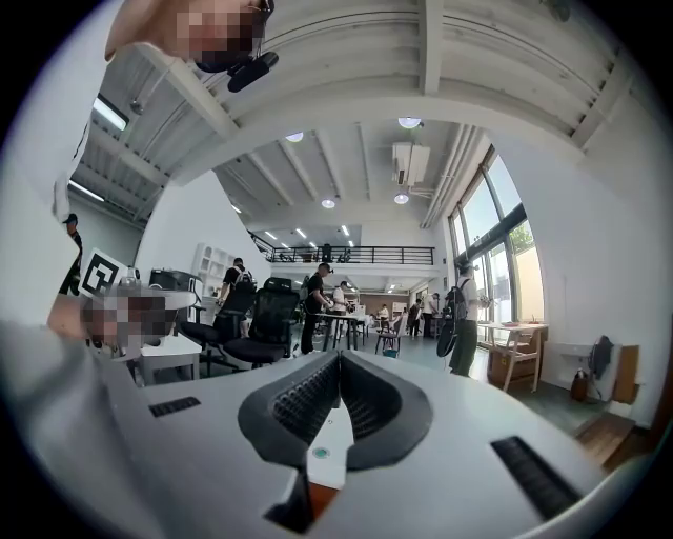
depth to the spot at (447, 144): 3.92 m
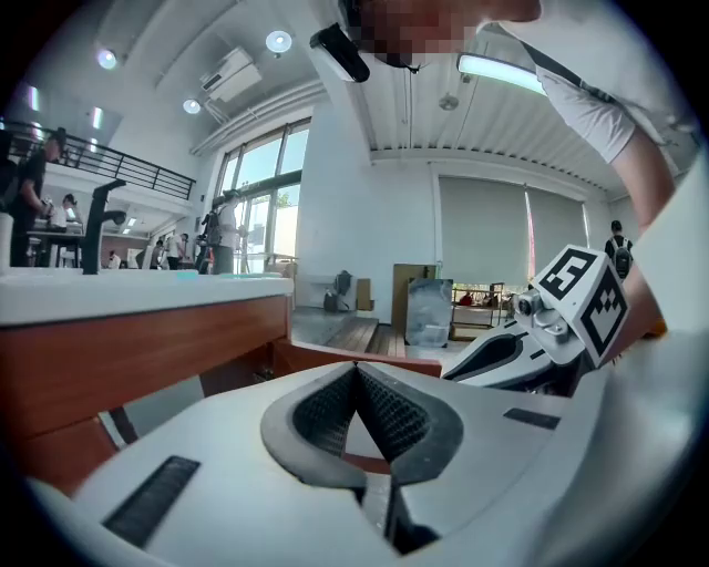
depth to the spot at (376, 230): 2.78 m
